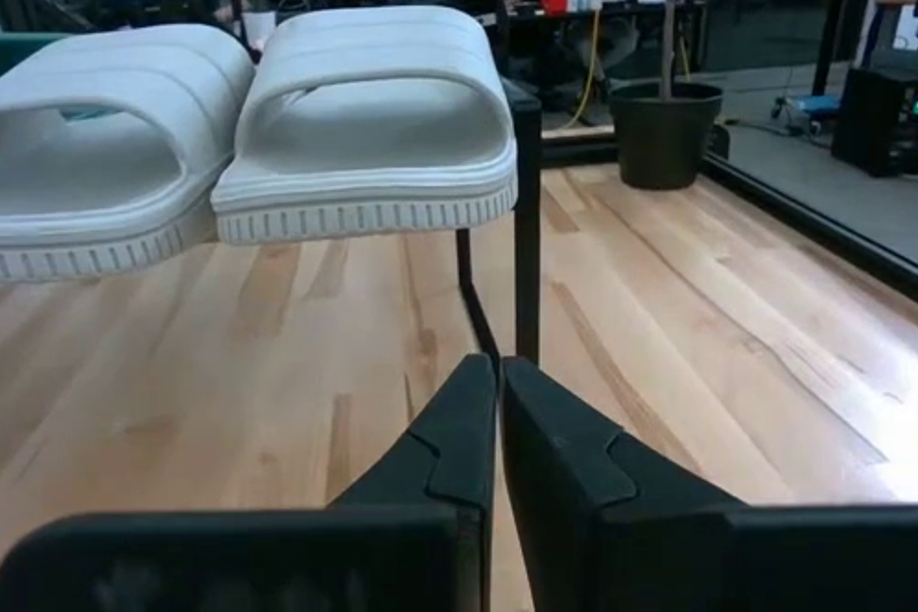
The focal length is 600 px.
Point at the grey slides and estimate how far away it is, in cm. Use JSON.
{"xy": [373, 117], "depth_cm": 22.1}
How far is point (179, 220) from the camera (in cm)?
18.2
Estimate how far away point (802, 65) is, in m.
4.778
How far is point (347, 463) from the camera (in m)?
0.316
